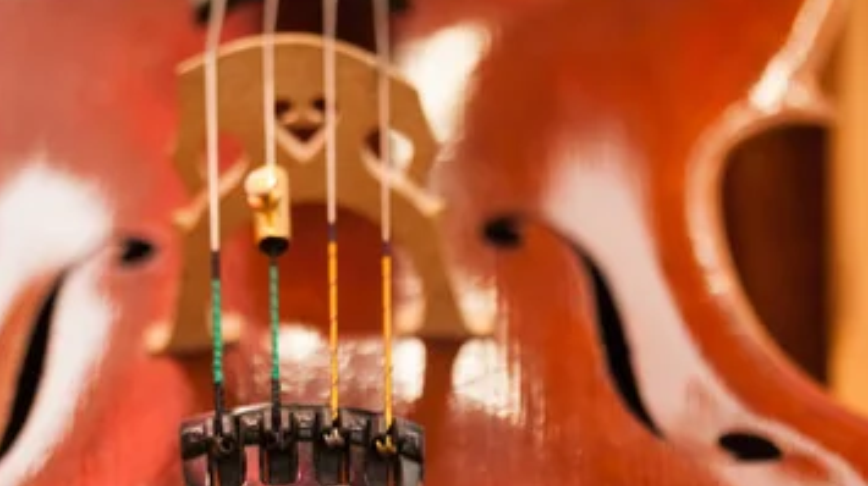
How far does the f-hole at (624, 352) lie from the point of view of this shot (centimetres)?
56.9 centimetres.
